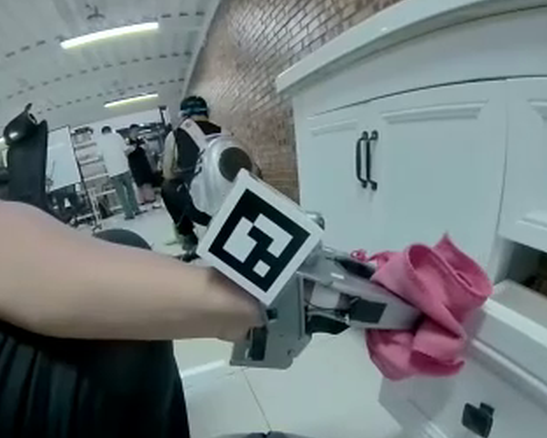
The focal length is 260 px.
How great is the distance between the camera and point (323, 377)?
61.6 centimetres

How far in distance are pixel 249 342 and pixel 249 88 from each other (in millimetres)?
2788

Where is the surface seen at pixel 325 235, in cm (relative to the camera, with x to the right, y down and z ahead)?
(16.0, 4.8, 82.7)

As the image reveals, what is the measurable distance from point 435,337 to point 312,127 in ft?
2.380

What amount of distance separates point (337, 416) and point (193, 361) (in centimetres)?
49.0

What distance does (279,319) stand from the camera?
0.184 meters

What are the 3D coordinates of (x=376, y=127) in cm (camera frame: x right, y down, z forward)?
(21.5, -20.4, 57.1)

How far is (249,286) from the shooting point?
0.584ft

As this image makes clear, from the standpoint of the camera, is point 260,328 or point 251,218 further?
point 260,328

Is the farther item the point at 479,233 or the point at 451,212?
the point at 451,212

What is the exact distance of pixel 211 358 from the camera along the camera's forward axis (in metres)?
0.751

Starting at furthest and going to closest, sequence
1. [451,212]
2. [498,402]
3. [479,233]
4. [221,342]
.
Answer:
[221,342], [451,212], [479,233], [498,402]

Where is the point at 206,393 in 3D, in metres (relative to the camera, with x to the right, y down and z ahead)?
(-0.189, 0.466, 0.599)

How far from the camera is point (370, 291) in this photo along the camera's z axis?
190 mm

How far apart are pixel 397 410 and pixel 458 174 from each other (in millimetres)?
378

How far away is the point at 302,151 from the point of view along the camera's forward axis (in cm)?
89.0

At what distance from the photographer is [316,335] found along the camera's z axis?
80.5 cm

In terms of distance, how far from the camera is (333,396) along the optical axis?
54.5cm

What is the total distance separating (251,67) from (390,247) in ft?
8.114

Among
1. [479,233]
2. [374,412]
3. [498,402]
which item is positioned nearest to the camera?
[498,402]

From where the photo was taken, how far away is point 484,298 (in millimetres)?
172

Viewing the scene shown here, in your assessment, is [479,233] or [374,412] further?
[374,412]

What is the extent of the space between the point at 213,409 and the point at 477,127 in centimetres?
80.1
